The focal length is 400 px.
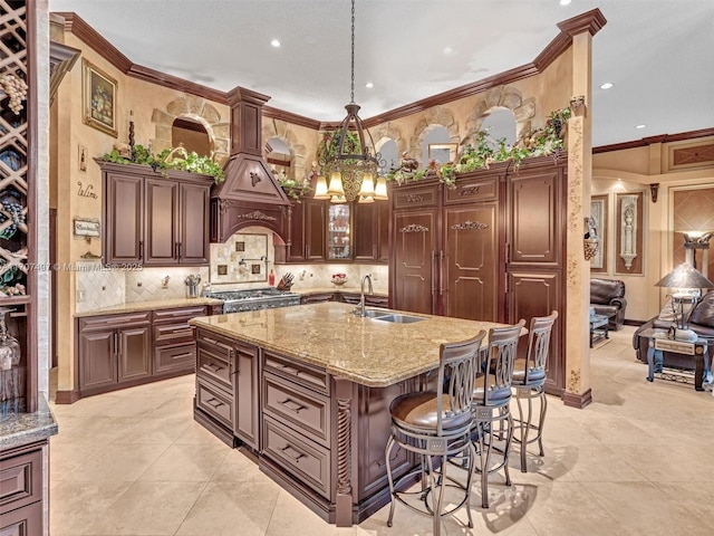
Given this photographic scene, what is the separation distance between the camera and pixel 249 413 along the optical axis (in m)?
2.97

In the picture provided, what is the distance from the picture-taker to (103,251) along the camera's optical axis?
449cm

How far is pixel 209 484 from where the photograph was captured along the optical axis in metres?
2.72

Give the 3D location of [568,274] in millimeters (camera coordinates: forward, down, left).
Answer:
(4125, 64, -2205)

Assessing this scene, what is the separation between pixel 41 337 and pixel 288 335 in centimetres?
148

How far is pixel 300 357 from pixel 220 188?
12.3ft

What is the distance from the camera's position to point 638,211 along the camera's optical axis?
27.5ft

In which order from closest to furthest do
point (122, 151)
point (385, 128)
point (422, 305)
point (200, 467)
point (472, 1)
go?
point (200, 467)
point (472, 1)
point (122, 151)
point (422, 305)
point (385, 128)

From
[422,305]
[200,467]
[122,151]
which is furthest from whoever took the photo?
[422,305]

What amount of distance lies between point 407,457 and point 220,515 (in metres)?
1.23

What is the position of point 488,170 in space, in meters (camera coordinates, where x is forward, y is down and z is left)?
(4.72, -1.16, -1.56)

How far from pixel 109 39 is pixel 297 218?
3.26 meters

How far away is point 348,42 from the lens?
431 cm

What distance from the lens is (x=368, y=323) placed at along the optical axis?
3354 millimetres

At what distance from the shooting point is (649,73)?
5102 mm

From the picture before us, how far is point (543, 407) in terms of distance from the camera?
2.95 meters

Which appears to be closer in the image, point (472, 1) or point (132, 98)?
point (472, 1)

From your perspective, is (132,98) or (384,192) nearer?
(384,192)

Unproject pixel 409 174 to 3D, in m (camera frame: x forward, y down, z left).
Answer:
(5.57, -1.31, -0.75)

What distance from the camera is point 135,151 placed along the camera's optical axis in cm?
473

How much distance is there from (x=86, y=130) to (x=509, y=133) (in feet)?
21.8

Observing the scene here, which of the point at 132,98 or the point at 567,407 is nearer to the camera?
the point at 567,407

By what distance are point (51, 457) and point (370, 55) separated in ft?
16.0
